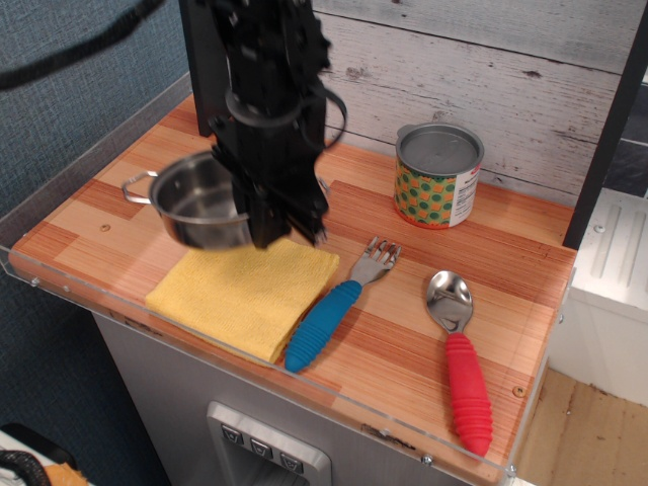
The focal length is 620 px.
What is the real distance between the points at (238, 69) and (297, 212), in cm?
9.2
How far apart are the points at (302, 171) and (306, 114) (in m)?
0.035
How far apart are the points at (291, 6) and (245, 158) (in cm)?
11.0
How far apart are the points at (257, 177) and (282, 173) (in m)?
0.015
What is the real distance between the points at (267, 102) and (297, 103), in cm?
1.9
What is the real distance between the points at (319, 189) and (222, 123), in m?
0.080
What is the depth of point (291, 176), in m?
0.354
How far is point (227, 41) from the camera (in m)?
0.308
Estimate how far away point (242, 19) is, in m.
0.312
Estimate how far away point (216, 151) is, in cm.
39.9
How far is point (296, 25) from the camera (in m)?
0.276
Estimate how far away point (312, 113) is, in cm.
34.2
